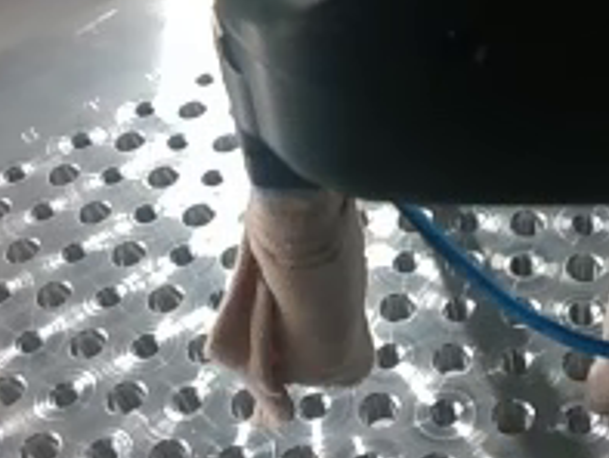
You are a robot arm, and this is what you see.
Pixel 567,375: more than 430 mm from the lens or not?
no
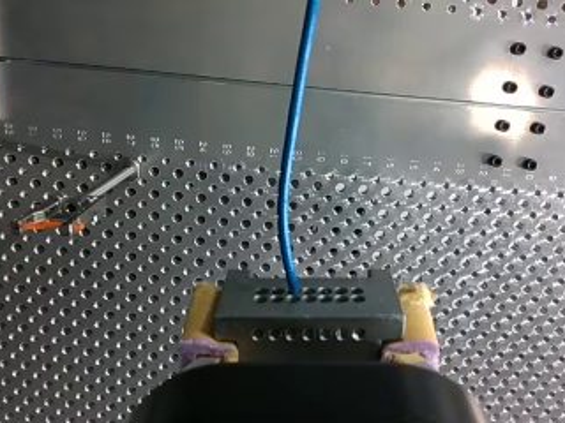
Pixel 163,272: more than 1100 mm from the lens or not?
no
